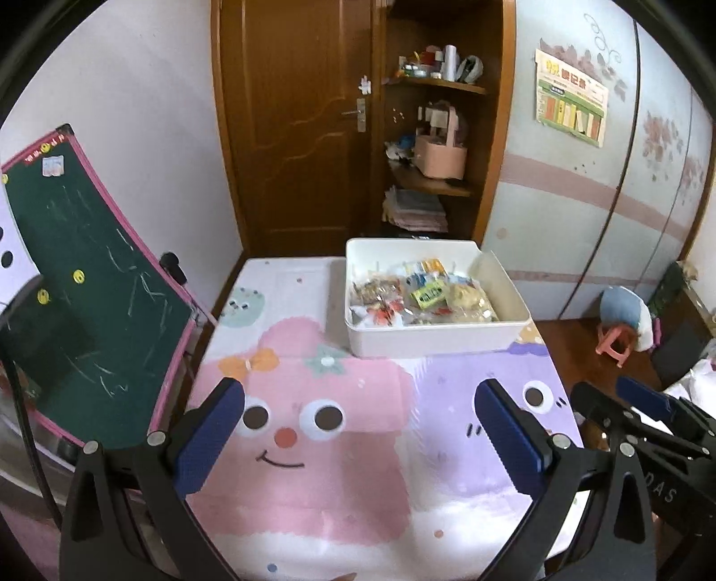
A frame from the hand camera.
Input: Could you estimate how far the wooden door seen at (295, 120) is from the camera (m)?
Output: 1.20
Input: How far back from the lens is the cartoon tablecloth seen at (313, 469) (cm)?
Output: 32
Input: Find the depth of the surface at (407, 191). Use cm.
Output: 136
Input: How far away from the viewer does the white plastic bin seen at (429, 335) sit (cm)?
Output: 40
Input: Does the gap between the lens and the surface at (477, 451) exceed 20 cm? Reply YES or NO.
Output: YES
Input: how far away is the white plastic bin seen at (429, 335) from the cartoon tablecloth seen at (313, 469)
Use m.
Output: 0.25
